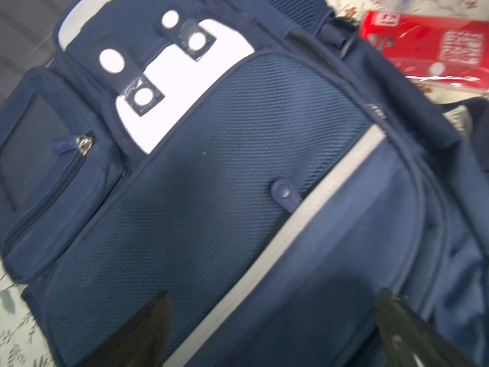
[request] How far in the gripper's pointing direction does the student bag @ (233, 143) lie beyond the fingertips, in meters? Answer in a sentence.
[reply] Depth-wise, along the approach, the student bag @ (233, 143) lies in front of the fingers by 0.070 m.
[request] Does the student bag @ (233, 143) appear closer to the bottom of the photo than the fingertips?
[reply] No.
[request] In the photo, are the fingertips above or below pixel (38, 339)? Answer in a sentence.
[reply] The fingertips appear above pixel (38, 339) in the photo.
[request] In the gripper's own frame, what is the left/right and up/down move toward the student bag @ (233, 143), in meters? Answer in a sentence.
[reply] In gripper coordinates, pointing the fingers straight at the student bag @ (233, 143) calls for a shift of 0.024 m to the left and 0.049 m up.
